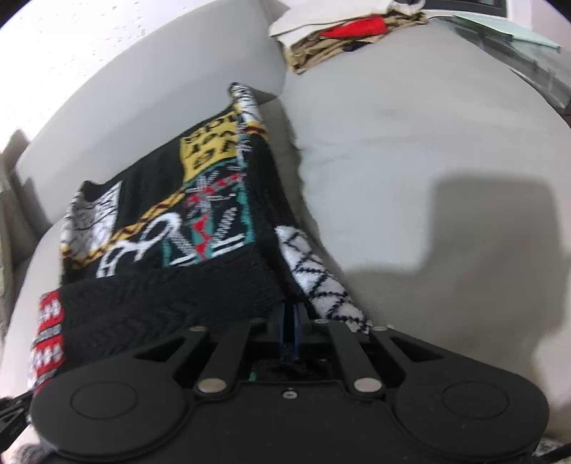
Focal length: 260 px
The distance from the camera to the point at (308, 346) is 90 mm.
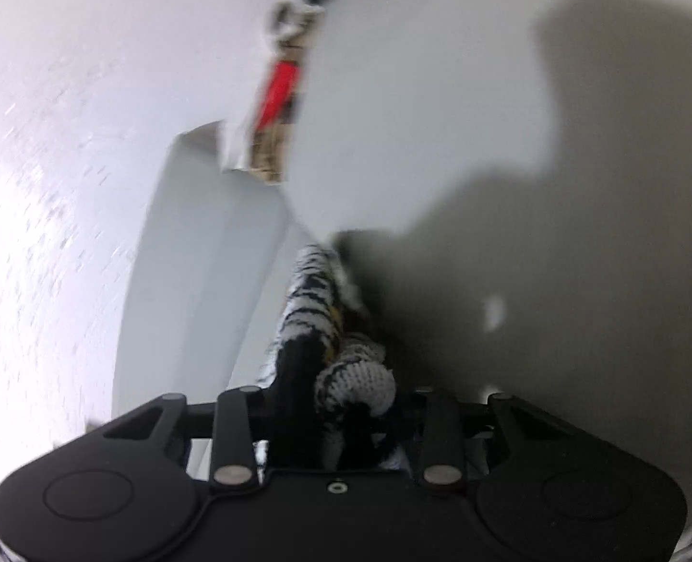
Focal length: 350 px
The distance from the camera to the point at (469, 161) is 147 mm.
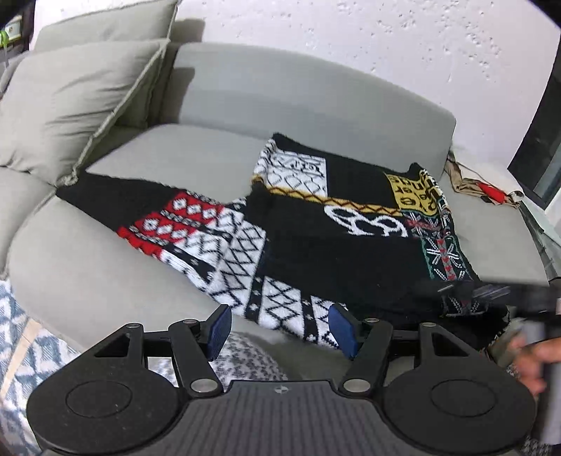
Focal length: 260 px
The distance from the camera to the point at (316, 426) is 46 mm.
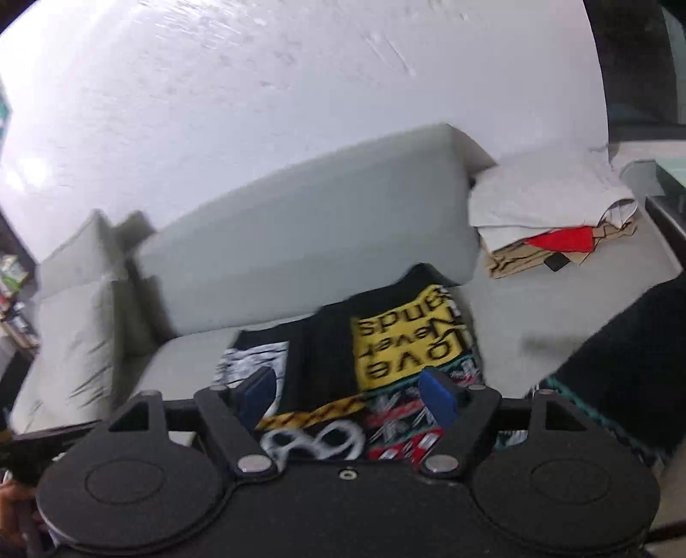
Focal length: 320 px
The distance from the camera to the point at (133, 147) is 677 mm.
